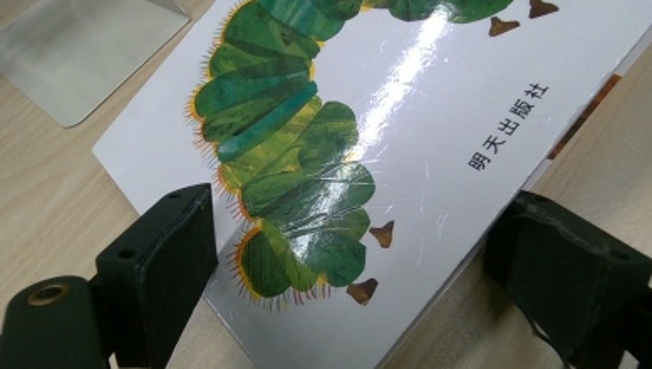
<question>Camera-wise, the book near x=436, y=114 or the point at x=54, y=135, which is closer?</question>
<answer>The book near x=436, y=114</answer>
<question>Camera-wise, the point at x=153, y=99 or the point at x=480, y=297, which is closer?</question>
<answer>The point at x=480, y=297</answer>
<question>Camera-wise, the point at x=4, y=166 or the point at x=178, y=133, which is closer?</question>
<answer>The point at x=178, y=133</answer>
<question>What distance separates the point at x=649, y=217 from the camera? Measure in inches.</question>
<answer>4.0 inches</answer>
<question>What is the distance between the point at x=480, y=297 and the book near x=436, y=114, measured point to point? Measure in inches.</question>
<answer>2.1 inches</answer>
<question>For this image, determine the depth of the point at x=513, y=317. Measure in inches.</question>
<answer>3.8 inches</answer>
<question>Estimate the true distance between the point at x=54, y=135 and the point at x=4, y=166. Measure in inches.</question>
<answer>1.1 inches</answer>
